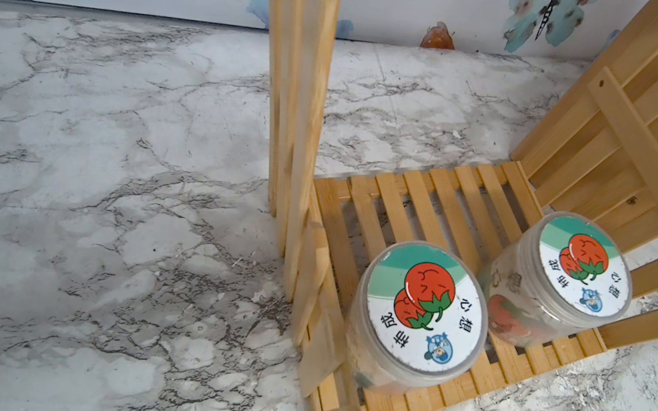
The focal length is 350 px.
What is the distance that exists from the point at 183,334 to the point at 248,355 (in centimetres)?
5.1

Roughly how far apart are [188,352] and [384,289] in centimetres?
16.4

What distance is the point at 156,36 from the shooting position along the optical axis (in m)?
0.422

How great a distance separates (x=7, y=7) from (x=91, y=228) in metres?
0.253

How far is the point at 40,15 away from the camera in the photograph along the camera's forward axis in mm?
408

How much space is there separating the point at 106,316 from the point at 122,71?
0.767 feet

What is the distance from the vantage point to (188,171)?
0.347m

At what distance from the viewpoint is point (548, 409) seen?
284 mm

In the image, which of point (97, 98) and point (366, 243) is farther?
point (97, 98)

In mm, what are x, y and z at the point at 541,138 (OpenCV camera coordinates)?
(231, -67, 366)

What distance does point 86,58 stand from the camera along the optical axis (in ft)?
1.285

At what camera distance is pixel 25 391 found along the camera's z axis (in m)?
0.248

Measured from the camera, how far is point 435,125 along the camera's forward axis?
432 mm

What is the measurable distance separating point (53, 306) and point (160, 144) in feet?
0.500

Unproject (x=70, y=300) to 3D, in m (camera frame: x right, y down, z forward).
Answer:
(-0.188, 0.068, 0.280)

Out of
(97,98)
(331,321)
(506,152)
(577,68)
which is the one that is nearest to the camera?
(331,321)

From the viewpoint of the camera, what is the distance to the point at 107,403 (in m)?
0.250

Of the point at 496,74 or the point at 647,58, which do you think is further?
the point at 496,74

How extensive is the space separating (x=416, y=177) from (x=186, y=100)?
24.5 cm

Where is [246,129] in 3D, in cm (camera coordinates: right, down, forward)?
(-8.0, -7.0, 38.1)

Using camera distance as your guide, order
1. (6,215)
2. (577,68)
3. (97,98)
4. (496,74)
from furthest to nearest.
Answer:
1. (577,68)
2. (496,74)
3. (97,98)
4. (6,215)

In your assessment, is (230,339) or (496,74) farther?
(496,74)

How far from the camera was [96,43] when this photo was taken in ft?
1.325
